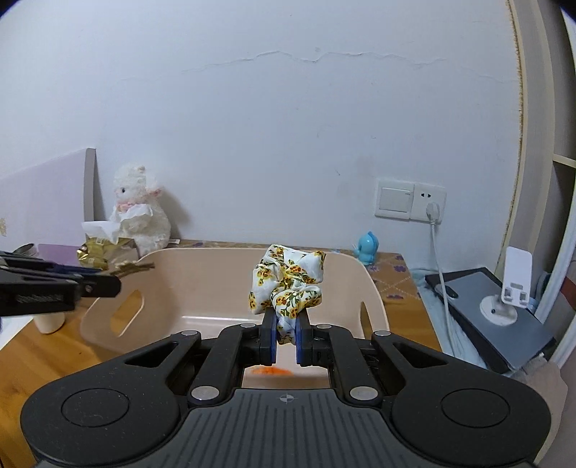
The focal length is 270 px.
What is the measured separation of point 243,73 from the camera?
49.7cm

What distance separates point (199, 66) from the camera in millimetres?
495

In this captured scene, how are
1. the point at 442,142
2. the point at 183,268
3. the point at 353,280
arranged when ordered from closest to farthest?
the point at 353,280 < the point at 183,268 < the point at 442,142

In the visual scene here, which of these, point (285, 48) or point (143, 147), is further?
point (143, 147)

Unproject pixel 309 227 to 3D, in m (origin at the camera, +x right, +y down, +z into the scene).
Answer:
(0.050, -0.059, 0.641)

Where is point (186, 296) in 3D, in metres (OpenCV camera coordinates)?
(-0.158, 0.068, 0.390)

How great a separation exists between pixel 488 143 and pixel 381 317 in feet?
1.841

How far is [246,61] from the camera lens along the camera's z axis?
483 millimetres

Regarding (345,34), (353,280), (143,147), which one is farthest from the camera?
(143,147)

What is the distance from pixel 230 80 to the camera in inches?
19.95

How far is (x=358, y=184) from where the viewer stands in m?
0.579

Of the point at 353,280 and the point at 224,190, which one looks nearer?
the point at 353,280

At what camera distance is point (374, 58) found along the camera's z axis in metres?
0.446

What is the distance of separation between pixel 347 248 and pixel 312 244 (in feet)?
0.284

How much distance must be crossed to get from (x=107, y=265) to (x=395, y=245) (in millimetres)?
666

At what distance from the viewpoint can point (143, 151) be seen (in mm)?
603

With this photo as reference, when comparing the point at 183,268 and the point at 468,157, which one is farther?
the point at 468,157

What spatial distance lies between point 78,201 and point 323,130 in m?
0.709

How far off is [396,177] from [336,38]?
0.344m

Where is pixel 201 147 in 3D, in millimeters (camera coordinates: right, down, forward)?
(-209, -250, 585)

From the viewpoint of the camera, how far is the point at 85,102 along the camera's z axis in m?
0.545

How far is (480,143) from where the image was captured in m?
0.482
